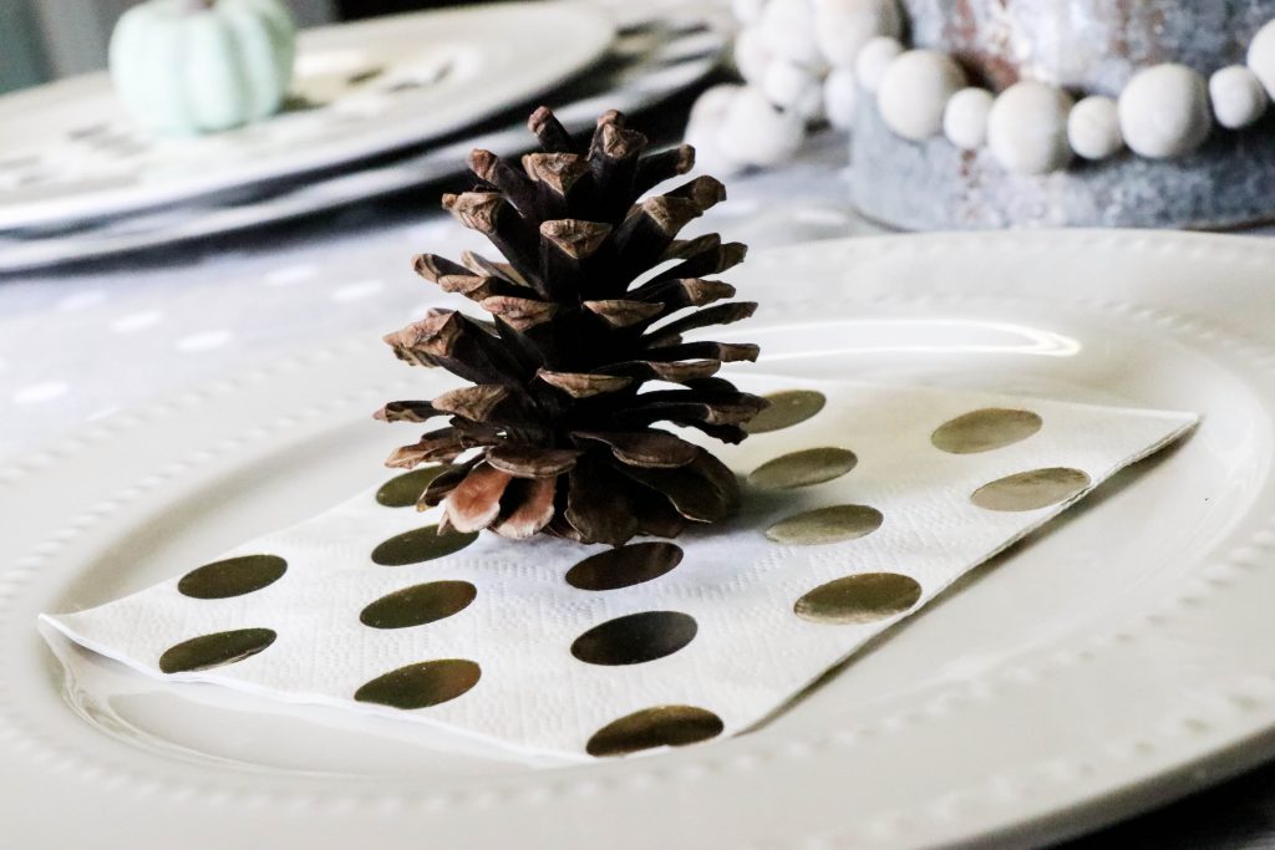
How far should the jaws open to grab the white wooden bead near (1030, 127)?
21 millimeters wide.

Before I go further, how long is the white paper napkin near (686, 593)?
Looks like 187 millimeters.

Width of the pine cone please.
Looks like 62 millimeters.

